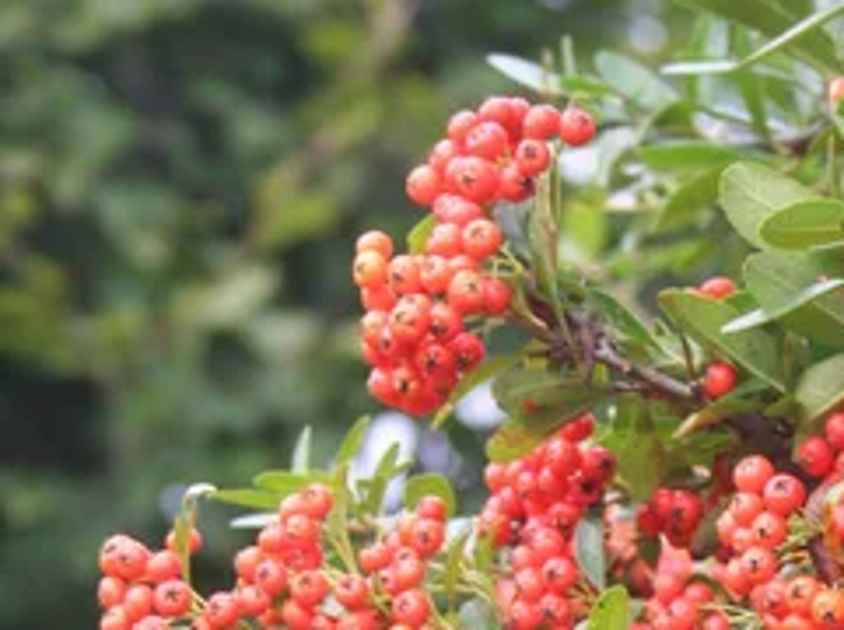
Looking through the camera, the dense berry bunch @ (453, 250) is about 57 cm away.
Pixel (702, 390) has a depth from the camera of 61 cm.
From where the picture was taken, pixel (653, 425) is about 61 cm away.
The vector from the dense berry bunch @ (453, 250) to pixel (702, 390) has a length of 6 cm.
